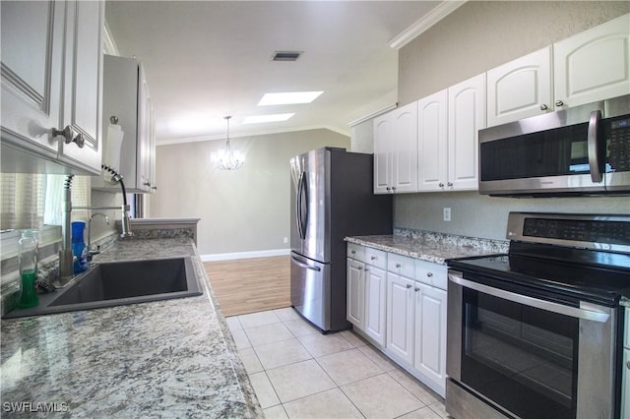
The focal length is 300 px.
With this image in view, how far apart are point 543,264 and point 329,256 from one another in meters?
1.66

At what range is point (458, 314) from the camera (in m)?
1.70

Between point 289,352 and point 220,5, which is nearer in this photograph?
point 220,5

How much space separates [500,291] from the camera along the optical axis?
4.78 feet

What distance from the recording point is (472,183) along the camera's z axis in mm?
2002

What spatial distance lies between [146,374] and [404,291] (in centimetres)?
186

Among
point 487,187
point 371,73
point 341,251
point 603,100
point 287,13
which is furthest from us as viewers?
point 371,73

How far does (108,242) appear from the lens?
239cm

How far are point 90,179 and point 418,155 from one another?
7.56 ft

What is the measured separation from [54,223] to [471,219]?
2565 mm

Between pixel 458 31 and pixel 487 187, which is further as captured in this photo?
pixel 458 31

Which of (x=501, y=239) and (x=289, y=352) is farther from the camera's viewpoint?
(x=289, y=352)

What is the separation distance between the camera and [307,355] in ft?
8.30

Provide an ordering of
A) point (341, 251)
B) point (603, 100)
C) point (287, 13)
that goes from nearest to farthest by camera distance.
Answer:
point (603, 100) → point (287, 13) → point (341, 251)

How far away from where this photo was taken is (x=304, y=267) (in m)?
3.22

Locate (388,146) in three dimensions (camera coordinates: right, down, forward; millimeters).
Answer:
(668, -578, 2764)

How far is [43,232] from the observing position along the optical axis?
1337 mm

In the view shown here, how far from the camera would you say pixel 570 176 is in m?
1.42

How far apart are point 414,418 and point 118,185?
2.23 metres

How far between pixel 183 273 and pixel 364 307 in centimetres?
159

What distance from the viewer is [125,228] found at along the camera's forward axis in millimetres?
1330

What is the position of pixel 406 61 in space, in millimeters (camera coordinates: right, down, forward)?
(915, -1488, 3049)

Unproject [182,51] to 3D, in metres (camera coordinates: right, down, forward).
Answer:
(-1.14, -1.36, 2.62)
